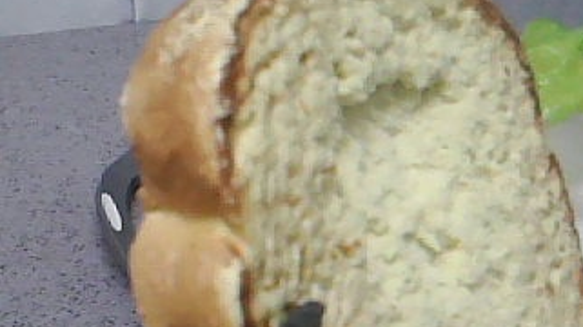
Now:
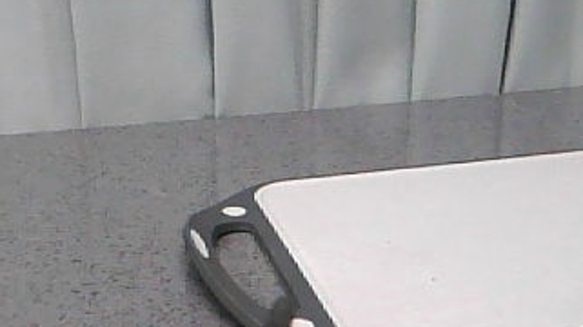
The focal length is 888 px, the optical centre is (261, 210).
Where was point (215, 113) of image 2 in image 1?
[135, 17]
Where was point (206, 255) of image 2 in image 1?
[118, 226]
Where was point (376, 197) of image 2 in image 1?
hidden
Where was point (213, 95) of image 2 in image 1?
out of view
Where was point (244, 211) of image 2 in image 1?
hidden
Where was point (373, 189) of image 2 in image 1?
hidden
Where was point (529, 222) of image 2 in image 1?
hidden
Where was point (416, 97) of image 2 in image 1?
out of view
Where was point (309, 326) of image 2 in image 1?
hidden
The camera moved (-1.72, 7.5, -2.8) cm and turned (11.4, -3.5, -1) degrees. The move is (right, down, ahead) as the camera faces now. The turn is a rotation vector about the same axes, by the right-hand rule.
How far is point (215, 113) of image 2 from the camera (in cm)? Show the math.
Same point in image 1: (135, 17)
Lens distortion: small
Corrected for the turn = (135, 17) rotated by (-11.4, 3.5, 1) degrees = (194, 196)
Parallax in y = 196 - 113 = 83 px
Pixels from centre = 196 - 210 = -14 px
Depth = (focal length * move down - pixels from centre * move ahead) / parallax = (888 * 7.5 - (-14) * (-2.8)) / 83 = (6660 - 39.2) / 83 = 6620.8 / 83 = 79.8 cm
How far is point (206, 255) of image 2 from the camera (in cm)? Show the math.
Same point in image 1: (118, 226)
Lens distortion: small
Corrected for the turn = (118, 226) rotated by (-11.4, 3.5, 1) degrees = (169, 403)
Parallax in y = 403 - 255 = 148 px
Pixels from centre = 403 - 210 = 193 px
Depth = (focal length * move down - pixels from centre * move ahead) / parallax = (888 * 7.5 - 193 * (-2.8)) / 148 = (6660 - (-540.4)) / 148 = 7200.4 / 148 = 48.7 cm
